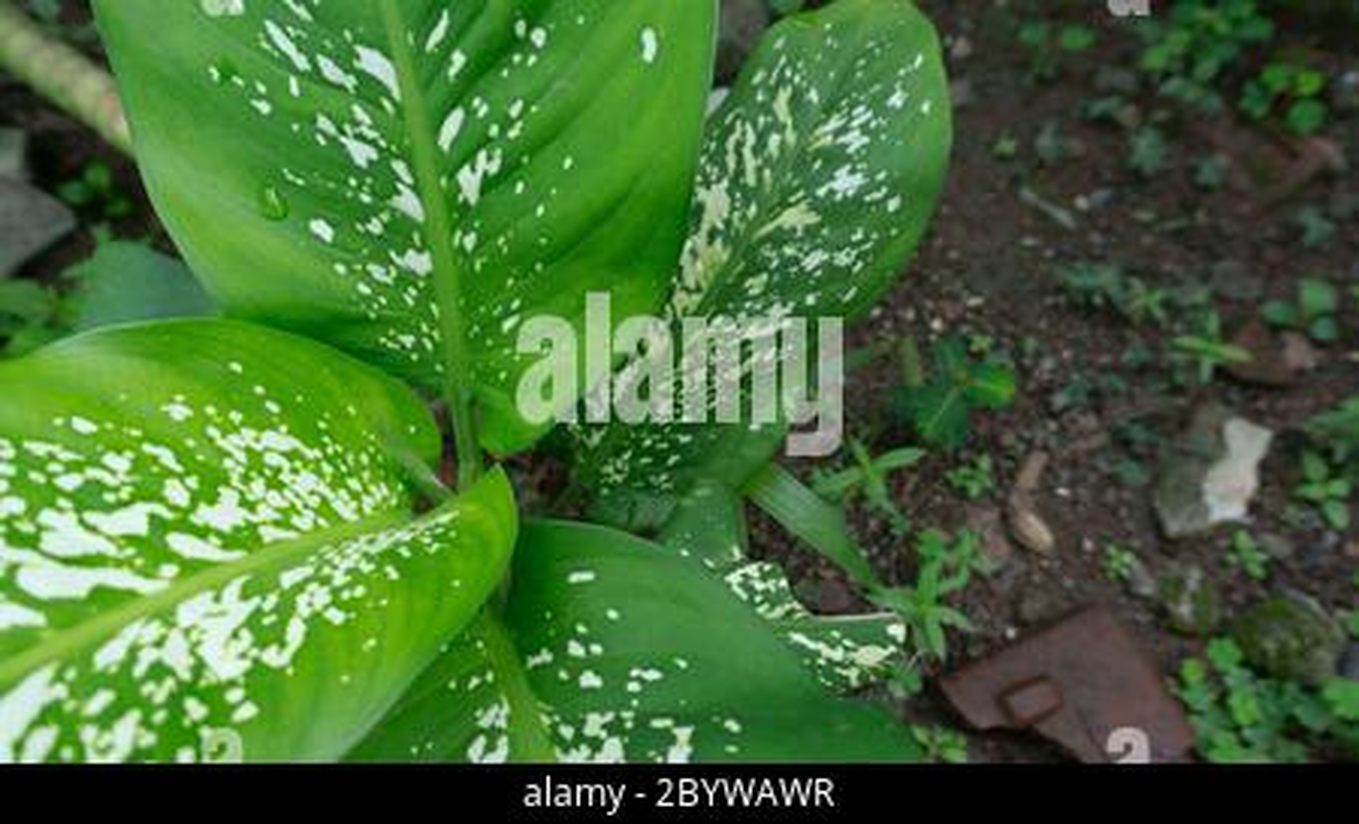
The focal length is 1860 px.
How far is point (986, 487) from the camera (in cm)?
98.7
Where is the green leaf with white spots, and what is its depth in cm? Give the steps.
Location: (626, 674)
Endpoints: (439, 662), (904, 728)
Size in pixels = √((904 − 439)² + (728 − 662)²) = 470 px
Real size ≈ 15.7 cm
Distance from the camera = focal length × real size / size in pixels = 1860 × 15.7 / 470 = 62.1 cm
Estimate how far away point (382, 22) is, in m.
0.623
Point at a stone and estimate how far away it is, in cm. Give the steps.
Location: (1076, 692)
Endpoints: (940, 680), (1188, 722)
Size in pixels = √((1188 − 940)² + (722 − 680)²) = 252 px
Real size ≈ 12.6 cm
Distance from the camera = focal length × real size / size in pixels = 1860 × 12.6 / 252 = 93.0 cm
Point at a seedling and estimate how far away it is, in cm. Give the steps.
Location: (937, 590)
Endpoints: (916, 650), (964, 532)
Size in pixels = √((964 − 916)² + (650 − 532)²) = 127 px
Real size ≈ 6.2 cm
Distance from the camera = focal length × real size / size in pixels = 1860 × 6.2 / 127 = 90.8 cm
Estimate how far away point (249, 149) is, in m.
0.628
